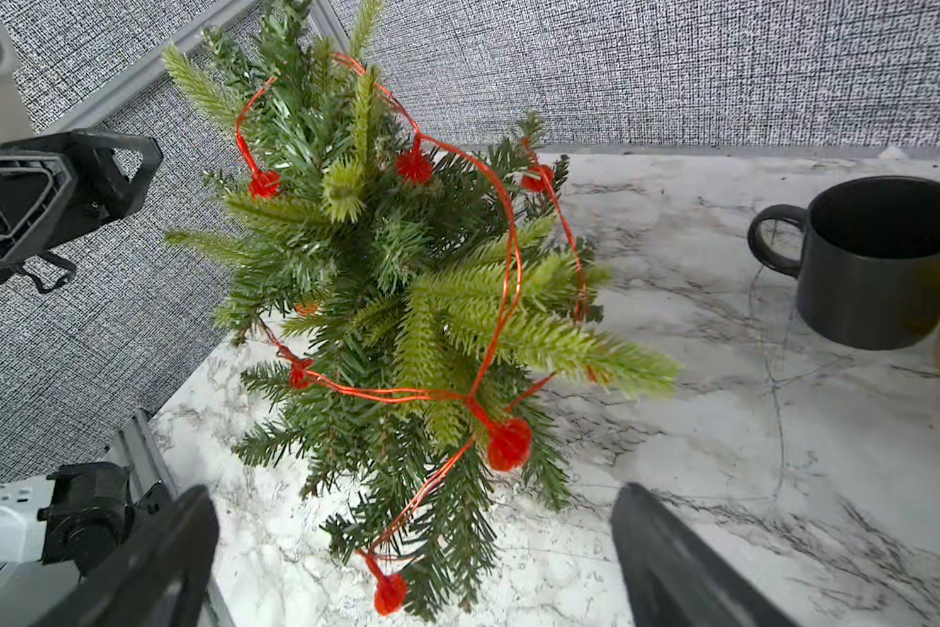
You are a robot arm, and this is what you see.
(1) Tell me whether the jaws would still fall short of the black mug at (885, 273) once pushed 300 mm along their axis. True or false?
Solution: false
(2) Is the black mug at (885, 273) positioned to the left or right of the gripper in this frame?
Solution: right
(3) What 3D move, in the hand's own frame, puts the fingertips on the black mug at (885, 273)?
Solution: 313 mm right, 38 mm down, 192 mm forward
